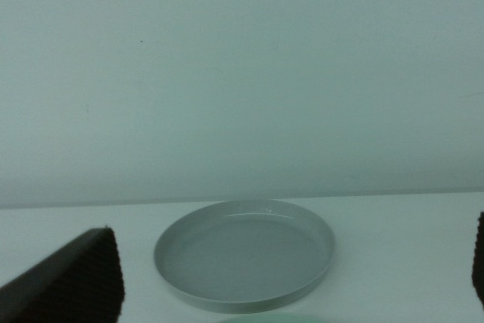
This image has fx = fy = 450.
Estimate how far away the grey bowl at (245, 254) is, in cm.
47.8
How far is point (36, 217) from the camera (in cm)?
57.2
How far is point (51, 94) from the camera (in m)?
0.628
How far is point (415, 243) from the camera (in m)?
0.518
